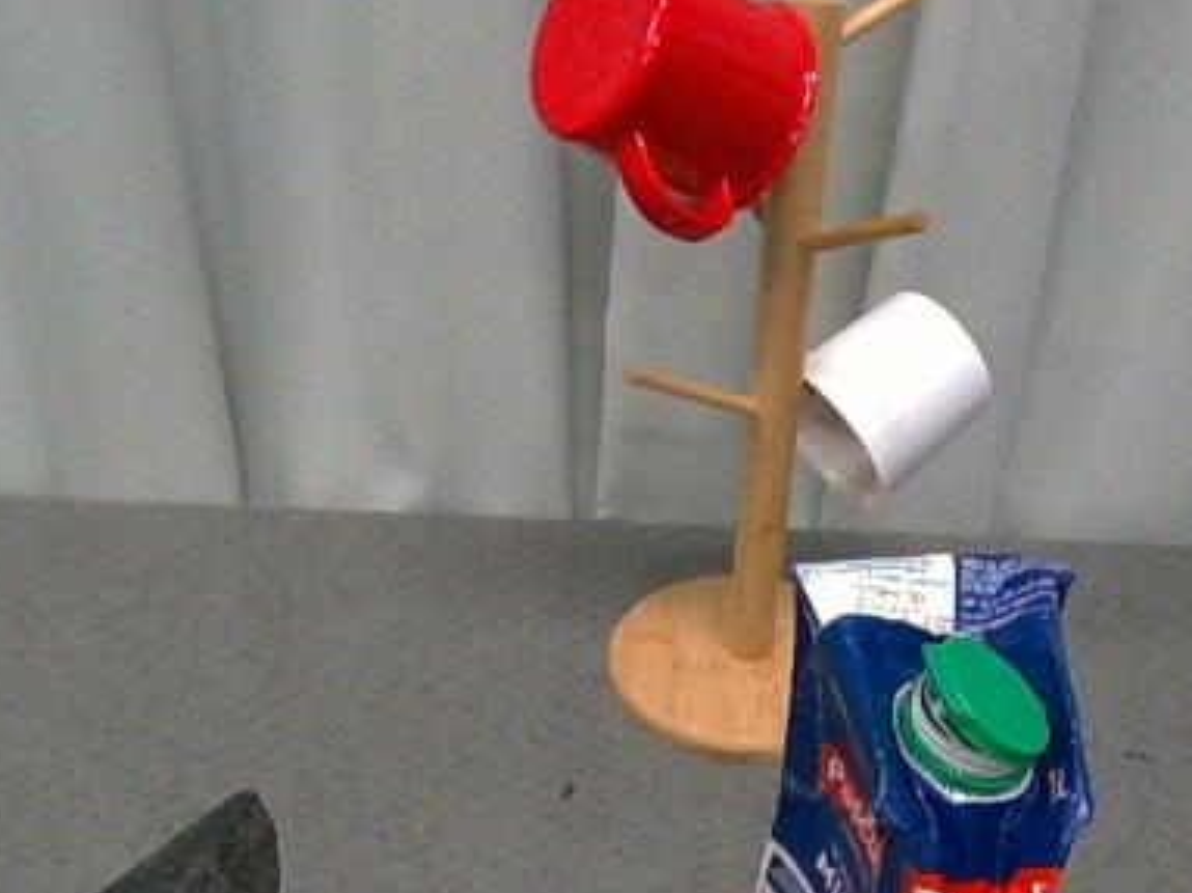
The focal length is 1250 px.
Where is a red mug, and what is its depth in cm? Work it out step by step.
Position in the image: (667, 73)
Endpoints: (540, 25), (794, 151)
Span in pixels = √((794 − 540)² + (151 − 25)²) = 284 px
Physical span ≈ 9.2 cm
Distance = focal length × physical span / span in pixels = 1250 × 9.2 / 284 = 40.5 cm
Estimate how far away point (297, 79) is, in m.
0.571
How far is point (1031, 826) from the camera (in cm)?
25.7
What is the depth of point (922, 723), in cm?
25.8
